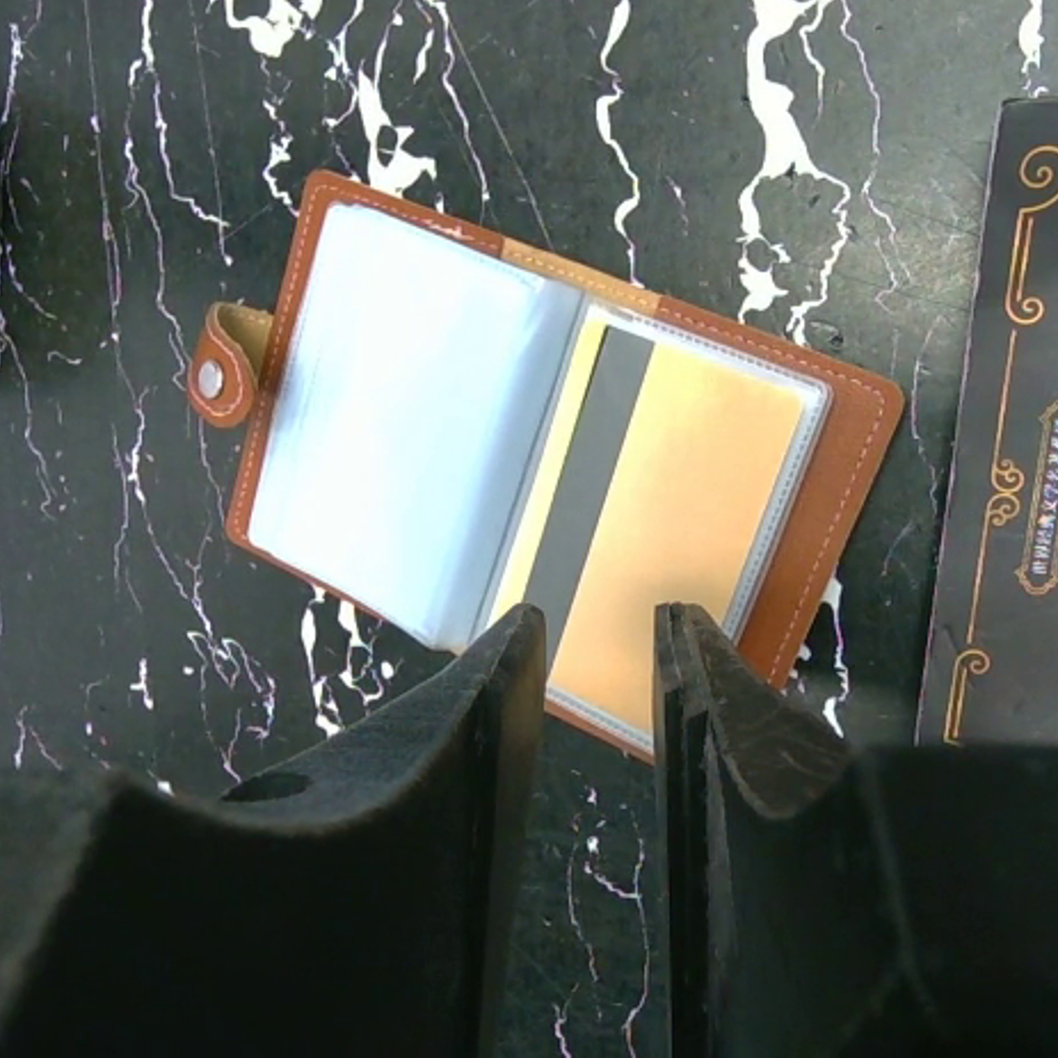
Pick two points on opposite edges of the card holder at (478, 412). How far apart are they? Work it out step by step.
Actual span ≈ 15.8 cm
Edges: (205, 329), (820, 592)
Span in the image = √((820 − 205)² + (592 − 329)²) = 669 px
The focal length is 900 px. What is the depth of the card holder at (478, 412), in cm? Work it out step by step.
Depth = focal length × actual span / span in the image = 900 × 15.8 / 669 = 21.3 cm
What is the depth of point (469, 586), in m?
0.22
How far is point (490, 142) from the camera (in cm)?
21.3
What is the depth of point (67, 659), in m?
0.29
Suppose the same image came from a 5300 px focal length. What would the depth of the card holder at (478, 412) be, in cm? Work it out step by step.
Depth = focal length × actual span / span in the image = 5300 × 15.8 / 669 = 125.2 cm
